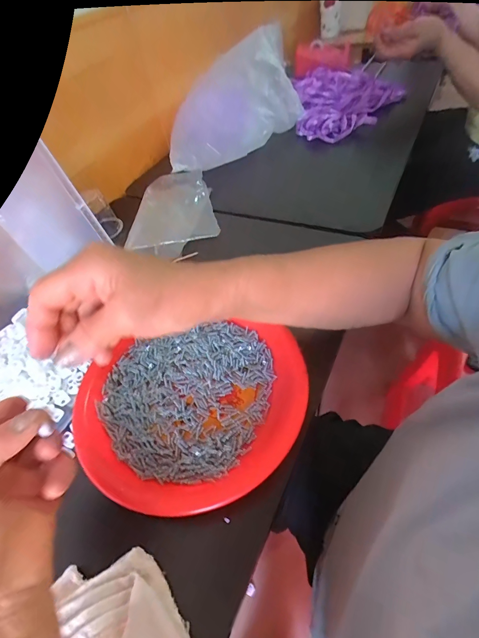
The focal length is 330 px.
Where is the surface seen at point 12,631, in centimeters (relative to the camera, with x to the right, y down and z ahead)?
(-11.3, 15.6, 16.4)

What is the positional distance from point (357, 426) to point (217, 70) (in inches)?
25.95

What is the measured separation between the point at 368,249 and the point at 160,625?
1.097ft

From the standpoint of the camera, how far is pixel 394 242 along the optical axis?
32.4 centimetres

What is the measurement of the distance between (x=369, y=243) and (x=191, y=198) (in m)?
0.366

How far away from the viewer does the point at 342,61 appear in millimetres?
778

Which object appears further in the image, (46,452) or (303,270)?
(303,270)

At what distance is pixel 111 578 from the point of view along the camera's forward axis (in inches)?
9.55

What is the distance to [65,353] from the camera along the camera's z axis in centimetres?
22.2

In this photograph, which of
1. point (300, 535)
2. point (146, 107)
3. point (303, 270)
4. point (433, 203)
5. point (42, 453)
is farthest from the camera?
point (433, 203)

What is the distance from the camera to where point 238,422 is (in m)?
0.315

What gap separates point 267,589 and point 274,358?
0.787 meters

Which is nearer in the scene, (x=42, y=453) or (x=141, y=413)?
(x=42, y=453)

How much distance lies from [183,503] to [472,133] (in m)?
1.232

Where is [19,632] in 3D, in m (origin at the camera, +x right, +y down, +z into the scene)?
(-0.111, 0.158, 0.165)

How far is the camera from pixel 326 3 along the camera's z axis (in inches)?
38.62

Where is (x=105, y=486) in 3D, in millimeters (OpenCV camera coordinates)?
(-114, 143, 280)

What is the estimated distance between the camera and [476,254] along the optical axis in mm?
260

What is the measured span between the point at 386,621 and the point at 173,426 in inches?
8.40

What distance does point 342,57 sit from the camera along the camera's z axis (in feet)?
2.493

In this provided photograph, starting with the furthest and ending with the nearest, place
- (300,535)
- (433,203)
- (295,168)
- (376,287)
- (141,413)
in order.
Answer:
(433,203), (295,168), (300,535), (141,413), (376,287)

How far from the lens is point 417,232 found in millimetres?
1397

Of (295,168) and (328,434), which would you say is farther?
(295,168)
